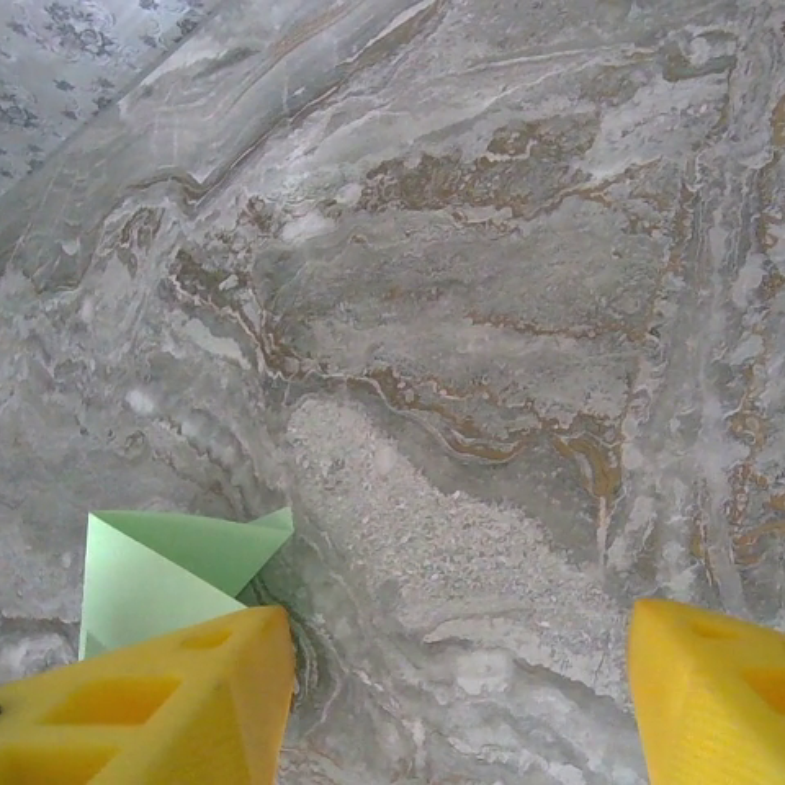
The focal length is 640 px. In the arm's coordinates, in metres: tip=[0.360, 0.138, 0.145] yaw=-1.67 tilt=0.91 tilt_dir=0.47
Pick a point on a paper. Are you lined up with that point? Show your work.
Paper: at (206, 565)
Where the gripper would land, going straight down: (699, 603)
Offset right in the image ≈ -0.197 m
Offset up in the image ≈ 0.018 m
Image right, in the arm's axes = (cos(yaw), sin(yaw)) = (cos(-1.67), sin(-1.67)) = (-0.099, -0.995)
Image up, in the arm's axes = (-sin(yaw), cos(yaw)) = (0.995, -0.099)
Move = offset right * image right + offset up * image up = -0.197 * (-0.099, -0.995) + 0.018 * (0.995, -0.099) = (0.037, 0.194) m
Target = tip + move = (0.360, 0.138) + (0.037, 0.194) = (0.397, 0.332) m
Length of the move = sqrt(0.037^2 + 0.194^2) = 0.197 m
Lined up (within 0.02 m)? 0.197 >= 0.02, so no
